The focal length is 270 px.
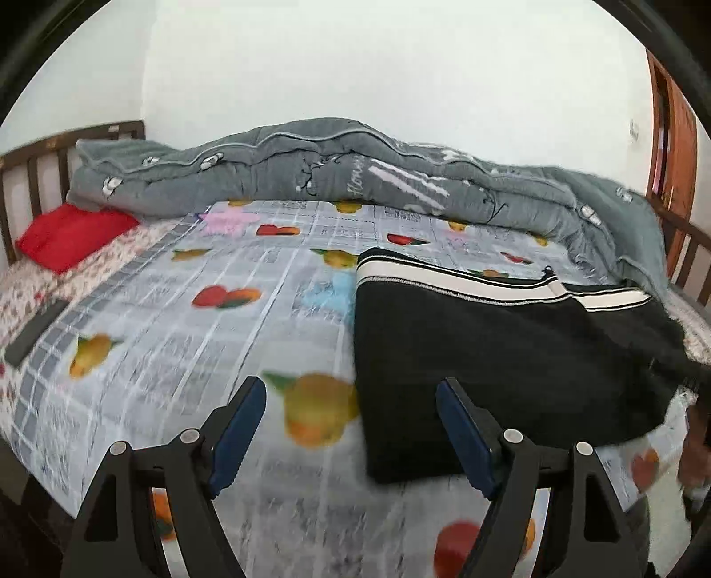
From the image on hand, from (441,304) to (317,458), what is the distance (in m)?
0.178

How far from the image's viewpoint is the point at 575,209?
1.769 feet

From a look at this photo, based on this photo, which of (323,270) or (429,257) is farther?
(429,257)

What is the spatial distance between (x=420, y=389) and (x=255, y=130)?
72.6 cm

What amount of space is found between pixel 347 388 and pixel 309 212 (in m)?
0.435

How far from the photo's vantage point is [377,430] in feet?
0.539

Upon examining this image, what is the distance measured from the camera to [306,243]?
427 mm

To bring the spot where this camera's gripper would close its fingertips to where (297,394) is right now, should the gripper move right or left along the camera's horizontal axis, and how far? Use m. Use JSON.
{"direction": "left", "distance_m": 0.038}

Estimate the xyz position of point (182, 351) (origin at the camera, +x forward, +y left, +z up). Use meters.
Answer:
(0.209, 0.149, -0.038)

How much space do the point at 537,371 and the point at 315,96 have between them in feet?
2.990

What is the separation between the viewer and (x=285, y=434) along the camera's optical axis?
0.534 feet

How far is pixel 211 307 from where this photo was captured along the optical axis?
267mm

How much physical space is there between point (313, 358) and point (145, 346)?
0.165m

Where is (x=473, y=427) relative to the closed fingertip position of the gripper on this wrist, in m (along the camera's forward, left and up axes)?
(-0.052, -0.041, -0.004)

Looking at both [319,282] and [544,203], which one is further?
[544,203]

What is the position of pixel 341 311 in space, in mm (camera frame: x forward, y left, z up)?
(276, 9, -2)

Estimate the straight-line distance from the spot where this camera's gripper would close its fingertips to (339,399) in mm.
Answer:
65

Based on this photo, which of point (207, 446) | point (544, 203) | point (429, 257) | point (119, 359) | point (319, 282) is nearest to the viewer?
point (207, 446)

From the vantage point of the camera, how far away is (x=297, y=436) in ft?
0.535

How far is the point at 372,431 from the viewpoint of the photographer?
0.542ft

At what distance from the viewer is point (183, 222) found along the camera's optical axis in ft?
1.605

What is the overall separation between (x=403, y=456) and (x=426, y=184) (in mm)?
526

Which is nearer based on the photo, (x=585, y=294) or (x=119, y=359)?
(x=119, y=359)

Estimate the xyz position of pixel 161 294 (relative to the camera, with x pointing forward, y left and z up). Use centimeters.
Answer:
(27.8, 23.2, 1.8)

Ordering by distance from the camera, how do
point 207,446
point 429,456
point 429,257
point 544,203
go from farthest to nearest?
point 544,203
point 429,257
point 429,456
point 207,446

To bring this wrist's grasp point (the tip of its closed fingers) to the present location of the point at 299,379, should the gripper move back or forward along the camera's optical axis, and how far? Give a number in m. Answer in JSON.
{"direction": "forward", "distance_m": 0.068}

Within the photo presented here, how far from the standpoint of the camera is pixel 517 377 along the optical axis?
18.6 centimetres
